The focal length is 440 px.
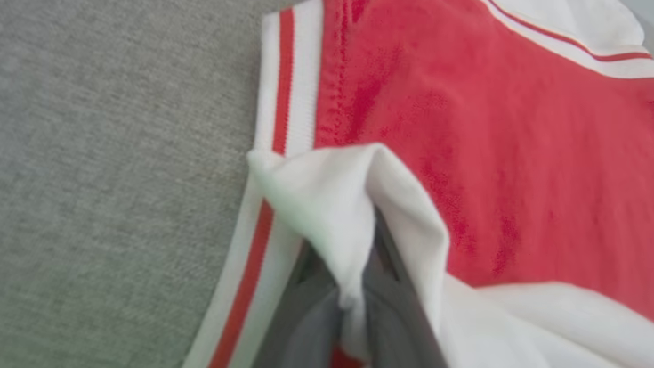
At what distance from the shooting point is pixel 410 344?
0.069 m

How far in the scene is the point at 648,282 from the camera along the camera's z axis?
0.146m

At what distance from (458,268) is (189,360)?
69mm

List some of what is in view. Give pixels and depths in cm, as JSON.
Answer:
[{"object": "white sleeve", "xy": [342, 211], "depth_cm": 8.8}]

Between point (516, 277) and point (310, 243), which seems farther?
point (516, 277)

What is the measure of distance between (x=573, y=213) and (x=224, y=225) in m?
0.114

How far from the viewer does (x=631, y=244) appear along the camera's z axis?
149 mm

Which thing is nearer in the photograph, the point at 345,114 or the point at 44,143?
the point at 44,143

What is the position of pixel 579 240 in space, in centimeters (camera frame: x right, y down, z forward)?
(8.2, 1.8, 13.9)

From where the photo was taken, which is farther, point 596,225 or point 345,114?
point 596,225

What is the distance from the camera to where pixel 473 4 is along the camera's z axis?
0.156m

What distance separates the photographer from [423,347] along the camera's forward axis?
6.8 cm

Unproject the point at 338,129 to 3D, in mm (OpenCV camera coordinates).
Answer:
(3, -15, 114)

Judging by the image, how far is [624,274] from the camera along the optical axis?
5.56 inches

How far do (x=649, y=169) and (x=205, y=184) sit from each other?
17.8cm

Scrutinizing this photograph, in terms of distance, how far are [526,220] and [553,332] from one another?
0.033 meters

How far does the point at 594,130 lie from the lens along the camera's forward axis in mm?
168

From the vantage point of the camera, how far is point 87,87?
0.100 metres
